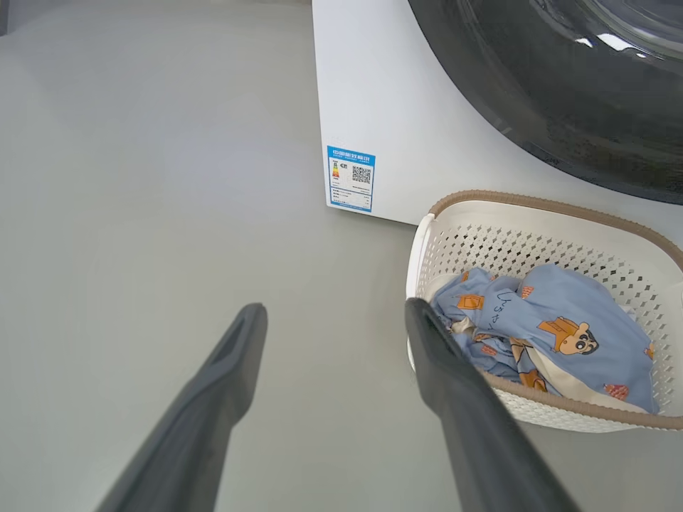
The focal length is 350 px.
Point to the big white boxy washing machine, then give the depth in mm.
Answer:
(389,92), 351 mm

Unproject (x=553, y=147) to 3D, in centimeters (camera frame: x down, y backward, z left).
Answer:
(-10.0, -31.6, -19.5)

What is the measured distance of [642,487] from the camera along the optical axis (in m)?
0.342

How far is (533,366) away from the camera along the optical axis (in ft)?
1.080

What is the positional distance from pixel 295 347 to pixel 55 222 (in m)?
0.440

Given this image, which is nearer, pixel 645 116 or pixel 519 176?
pixel 645 116

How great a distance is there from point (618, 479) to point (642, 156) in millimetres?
322

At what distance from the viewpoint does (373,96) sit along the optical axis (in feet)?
1.183

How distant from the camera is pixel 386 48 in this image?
318 millimetres

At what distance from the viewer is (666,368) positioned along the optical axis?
1.059ft

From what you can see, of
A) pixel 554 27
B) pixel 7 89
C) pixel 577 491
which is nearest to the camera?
pixel 554 27

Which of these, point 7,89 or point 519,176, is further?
point 7,89

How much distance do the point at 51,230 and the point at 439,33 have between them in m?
0.602

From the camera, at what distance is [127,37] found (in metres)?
0.888

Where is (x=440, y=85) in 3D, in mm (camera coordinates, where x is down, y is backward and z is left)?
(-164, -331, -94)

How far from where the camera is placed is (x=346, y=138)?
0.413 meters

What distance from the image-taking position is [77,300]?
46.3cm

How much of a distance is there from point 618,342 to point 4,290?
0.737 m
